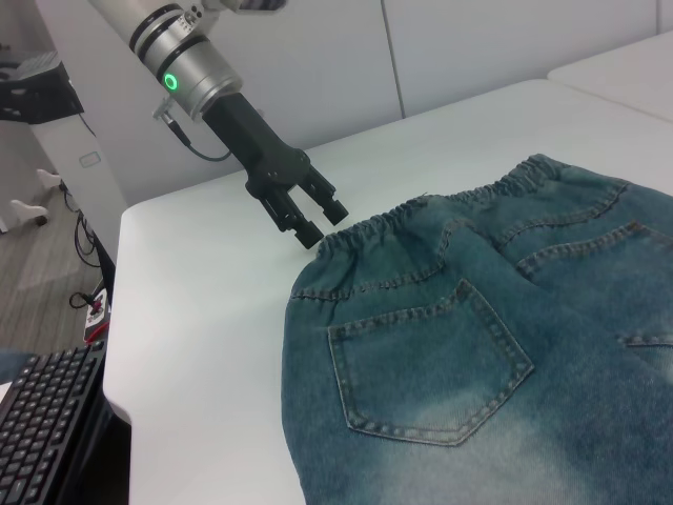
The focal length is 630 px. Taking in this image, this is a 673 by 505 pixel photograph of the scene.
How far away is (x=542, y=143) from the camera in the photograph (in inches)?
27.08

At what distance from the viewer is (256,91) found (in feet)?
2.69

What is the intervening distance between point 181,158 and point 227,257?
10.45 inches

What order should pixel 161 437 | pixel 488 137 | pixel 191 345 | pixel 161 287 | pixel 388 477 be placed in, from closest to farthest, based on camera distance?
1. pixel 388 477
2. pixel 161 437
3. pixel 191 345
4. pixel 161 287
5. pixel 488 137

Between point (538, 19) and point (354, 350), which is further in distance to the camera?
point (538, 19)

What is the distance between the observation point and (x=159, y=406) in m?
0.45

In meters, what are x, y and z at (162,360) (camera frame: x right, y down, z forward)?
(-0.141, 0.083, 0.499)

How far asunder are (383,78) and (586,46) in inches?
11.55

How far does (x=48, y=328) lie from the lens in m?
2.30

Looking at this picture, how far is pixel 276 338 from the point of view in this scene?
1.604ft

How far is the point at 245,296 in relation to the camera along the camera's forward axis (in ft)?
1.82

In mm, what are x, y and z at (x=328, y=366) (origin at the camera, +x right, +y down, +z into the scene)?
(-10, 78, 439)

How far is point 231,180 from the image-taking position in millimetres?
821

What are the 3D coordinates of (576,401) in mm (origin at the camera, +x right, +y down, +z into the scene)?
(131, 82, 358)

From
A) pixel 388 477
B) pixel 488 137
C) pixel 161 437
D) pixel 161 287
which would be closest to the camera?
pixel 388 477

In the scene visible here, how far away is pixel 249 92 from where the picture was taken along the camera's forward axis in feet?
2.69

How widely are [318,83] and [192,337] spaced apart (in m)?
0.44

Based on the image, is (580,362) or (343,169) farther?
(343,169)

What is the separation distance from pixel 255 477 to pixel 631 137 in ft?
1.66

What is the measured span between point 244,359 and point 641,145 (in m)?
0.43

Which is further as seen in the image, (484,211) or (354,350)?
(484,211)

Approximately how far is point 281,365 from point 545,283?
0.650 feet

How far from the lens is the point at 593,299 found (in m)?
0.43
